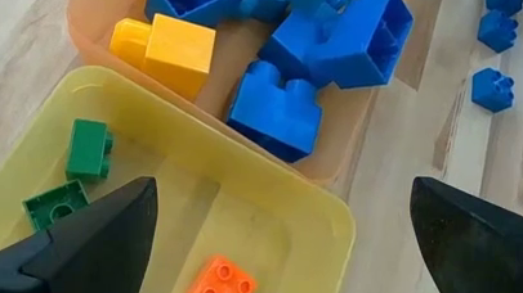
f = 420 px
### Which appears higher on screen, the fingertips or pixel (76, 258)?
The fingertips.

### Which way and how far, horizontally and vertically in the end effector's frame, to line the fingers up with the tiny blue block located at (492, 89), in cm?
Right by 22.0 centimeters; down by 4.6 centimeters.

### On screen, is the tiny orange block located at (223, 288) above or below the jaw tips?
Below.

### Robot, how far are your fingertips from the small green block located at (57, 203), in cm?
17.7 centimeters.

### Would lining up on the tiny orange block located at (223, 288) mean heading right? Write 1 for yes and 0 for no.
0

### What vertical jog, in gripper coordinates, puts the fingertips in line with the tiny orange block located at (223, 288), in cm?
Down by 12.7 centimeters.

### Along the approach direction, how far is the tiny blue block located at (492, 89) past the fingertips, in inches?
11.3 inches.

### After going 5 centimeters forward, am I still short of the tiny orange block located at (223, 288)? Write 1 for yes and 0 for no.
1

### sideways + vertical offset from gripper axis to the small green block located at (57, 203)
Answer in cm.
Left by 12.0 centimeters; down by 6.7 centimeters.

